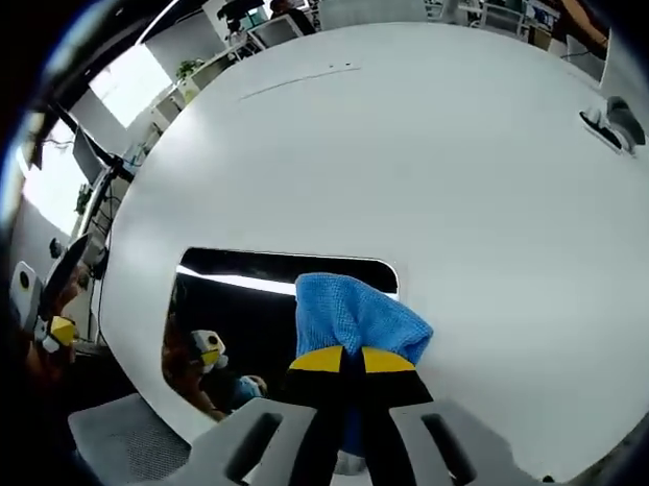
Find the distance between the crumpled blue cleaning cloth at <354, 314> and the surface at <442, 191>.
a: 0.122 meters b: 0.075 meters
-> a
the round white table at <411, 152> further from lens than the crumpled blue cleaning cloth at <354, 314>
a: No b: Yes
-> b
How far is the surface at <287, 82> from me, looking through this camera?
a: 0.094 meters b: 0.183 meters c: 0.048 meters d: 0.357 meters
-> d
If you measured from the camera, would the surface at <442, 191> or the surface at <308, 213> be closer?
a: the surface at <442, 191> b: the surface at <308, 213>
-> a
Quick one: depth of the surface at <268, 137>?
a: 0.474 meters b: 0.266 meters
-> b
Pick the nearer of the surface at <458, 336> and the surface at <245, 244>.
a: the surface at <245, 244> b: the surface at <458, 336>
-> b
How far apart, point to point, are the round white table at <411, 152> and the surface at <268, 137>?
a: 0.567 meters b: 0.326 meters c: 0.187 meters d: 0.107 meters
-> c
